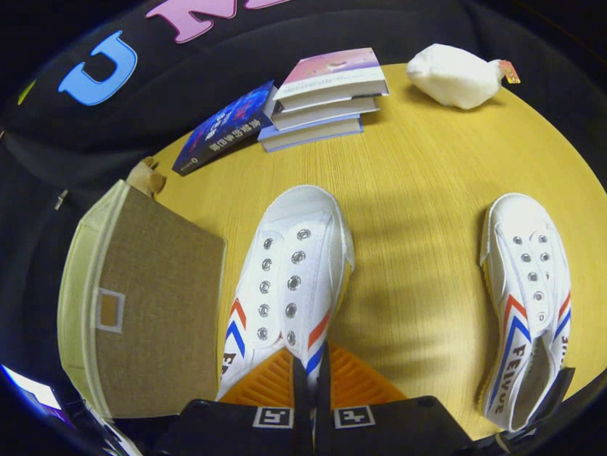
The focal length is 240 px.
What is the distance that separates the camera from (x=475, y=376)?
0.122m

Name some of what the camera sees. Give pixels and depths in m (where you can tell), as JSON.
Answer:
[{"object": "white pouch", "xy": [454, 76]}, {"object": "storage box", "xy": [148, 306], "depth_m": 0.180}, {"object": "wooden bench", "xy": [424, 197], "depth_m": 0.239}]

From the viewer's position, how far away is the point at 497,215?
0.529 feet

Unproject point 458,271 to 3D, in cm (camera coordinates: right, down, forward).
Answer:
(14.3, 4.3, 18.3)

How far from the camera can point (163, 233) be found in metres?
0.223

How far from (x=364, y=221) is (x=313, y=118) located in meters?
0.198

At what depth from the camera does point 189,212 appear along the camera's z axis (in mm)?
401

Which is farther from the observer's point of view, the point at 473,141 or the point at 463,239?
the point at 473,141

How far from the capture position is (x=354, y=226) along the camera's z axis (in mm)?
258

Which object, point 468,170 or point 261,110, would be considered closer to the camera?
point 468,170

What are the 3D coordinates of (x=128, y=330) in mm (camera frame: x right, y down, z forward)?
(-158, 97, 149)

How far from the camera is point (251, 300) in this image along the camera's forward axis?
0.141 m

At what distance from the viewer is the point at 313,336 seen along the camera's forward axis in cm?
11.3

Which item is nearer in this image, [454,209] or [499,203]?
[499,203]

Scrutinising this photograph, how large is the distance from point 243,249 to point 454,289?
253 mm

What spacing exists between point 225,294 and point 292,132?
0.942 ft

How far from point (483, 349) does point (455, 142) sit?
288 millimetres

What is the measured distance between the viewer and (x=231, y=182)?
0.393 m
